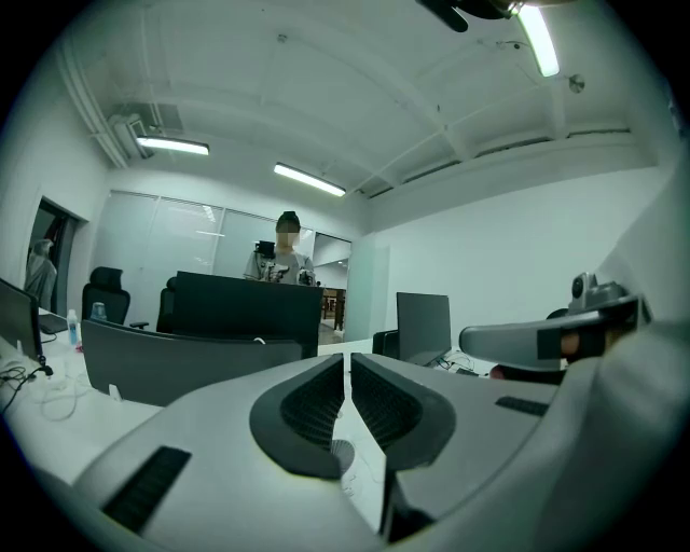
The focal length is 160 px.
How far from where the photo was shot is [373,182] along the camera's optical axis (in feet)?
10.945

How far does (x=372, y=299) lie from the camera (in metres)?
2.714

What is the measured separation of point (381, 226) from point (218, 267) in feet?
10.155

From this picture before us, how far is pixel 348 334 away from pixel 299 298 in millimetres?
2650

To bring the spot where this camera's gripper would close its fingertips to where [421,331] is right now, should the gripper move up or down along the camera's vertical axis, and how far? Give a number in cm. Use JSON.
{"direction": "down", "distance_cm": 20.7}

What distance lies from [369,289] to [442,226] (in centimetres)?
155.3

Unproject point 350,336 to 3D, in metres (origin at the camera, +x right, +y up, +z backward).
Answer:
(0.058, -1.228, -3.045)

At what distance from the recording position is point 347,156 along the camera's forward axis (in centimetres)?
237.5

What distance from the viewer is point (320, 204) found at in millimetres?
3166

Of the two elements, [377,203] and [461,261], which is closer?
[461,261]

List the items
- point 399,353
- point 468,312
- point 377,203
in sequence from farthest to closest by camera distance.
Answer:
point 377,203
point 468,312
point 399,353

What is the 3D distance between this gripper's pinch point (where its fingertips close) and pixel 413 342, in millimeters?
625

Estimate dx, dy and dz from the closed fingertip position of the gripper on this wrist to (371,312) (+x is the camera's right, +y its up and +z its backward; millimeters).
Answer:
(389, -594, -2585)

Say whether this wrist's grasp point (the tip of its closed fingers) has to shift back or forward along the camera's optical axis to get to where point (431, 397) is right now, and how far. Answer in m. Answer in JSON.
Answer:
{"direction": "back", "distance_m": 0.053}

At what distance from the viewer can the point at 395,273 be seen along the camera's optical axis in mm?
2786

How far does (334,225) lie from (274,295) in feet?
9.545

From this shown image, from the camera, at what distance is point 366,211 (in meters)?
3.832

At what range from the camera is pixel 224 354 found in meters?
0.397

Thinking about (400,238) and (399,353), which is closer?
(399,353)

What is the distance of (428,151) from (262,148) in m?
2.940

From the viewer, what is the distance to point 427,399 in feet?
0.185

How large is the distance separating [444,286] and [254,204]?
3.244 m

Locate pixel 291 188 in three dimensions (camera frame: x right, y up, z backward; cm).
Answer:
(-107.9, 164.9, -282.2)

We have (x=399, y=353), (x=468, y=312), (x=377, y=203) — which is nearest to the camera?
(x=399, y=353)

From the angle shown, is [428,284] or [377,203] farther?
[377,203]

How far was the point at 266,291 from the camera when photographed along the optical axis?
2.061 ft

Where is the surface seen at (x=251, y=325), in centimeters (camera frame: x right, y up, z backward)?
(-38.8, -20.7, -58.6)
